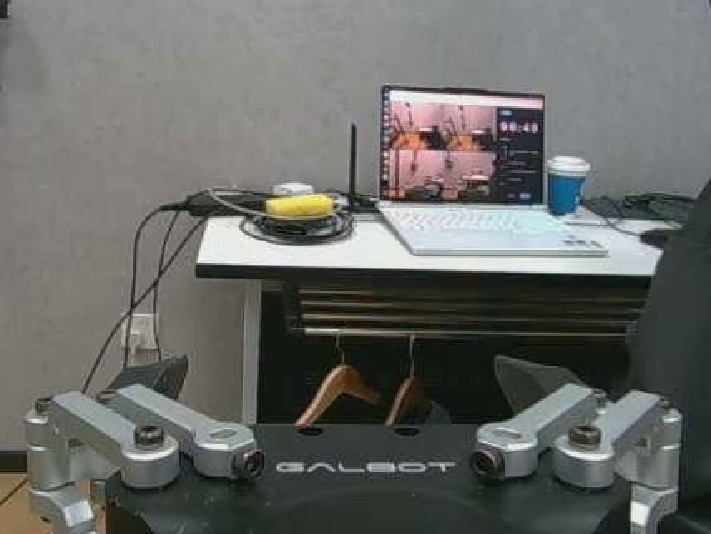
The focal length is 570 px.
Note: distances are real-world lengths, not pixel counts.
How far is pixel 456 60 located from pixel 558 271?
1.786ft

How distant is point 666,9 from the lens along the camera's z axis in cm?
122.6

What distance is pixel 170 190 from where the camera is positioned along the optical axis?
1.179m

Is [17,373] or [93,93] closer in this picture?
[93,93]

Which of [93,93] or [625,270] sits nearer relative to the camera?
[625,270]

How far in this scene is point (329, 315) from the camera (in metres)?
0.888

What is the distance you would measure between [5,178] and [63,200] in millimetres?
124

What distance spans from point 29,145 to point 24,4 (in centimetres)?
27.9

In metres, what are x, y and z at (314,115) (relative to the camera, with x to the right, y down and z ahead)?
(-0.087, -0.321, 1.178)

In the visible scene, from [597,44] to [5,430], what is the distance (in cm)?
158.2

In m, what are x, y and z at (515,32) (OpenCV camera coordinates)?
(0.339, -0.499, 1.189)

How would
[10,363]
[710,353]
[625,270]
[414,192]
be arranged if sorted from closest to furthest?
[710,353]
[625,270]
[414,192]
[10,363]

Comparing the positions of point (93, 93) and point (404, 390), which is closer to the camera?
point (404, 390)

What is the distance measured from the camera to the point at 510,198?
1.136 metres

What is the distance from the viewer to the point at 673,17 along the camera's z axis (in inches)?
48.58

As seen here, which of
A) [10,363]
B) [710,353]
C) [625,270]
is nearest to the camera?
[710,353]

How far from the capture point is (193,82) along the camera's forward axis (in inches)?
44.10

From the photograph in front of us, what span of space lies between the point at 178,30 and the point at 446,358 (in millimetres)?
813

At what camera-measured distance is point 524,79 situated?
1.223m

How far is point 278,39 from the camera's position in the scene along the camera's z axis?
112.0cm

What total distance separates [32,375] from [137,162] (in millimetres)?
547

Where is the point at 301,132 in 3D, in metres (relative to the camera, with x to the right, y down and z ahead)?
(-0.116, -0.287, 1.184)

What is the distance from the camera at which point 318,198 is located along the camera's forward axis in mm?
990
